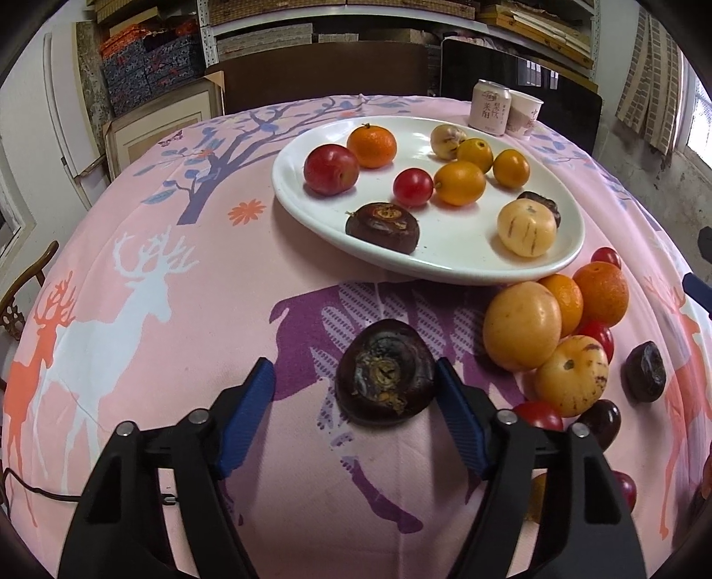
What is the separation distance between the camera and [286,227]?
192 millimetres

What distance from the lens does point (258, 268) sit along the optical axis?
0.554 feet

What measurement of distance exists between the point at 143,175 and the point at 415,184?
0.383m

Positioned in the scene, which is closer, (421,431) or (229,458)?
(229,458)

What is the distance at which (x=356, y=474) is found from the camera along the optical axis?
0.097m

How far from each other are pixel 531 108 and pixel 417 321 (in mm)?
445

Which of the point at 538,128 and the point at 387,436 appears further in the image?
the point at 538,128

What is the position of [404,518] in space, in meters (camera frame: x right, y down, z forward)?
(0.022, 0.093, 0.083)

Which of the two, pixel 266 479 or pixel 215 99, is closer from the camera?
pixel 266 479

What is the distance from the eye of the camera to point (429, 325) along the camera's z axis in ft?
0.463

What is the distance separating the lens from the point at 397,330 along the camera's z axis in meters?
0.112

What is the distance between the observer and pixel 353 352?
0.107 metres

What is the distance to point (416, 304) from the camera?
150 mm

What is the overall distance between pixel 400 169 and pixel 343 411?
0.213 m

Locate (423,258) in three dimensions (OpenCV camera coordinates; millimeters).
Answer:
(43, -21, 157)

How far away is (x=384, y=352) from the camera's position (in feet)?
0.344

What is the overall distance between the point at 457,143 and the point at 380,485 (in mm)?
280

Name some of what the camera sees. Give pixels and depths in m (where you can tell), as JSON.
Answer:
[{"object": "white oval plate", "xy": [445, 271], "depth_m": 0.116}, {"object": "dark wrinkled fruit", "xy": [384, 372], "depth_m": 0.101}, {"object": "paper cup", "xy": [525, 116], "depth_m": 0.317}, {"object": "wooden chair", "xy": [30, 271]}, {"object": "drink can", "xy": [489, 106], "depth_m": 0.313}]
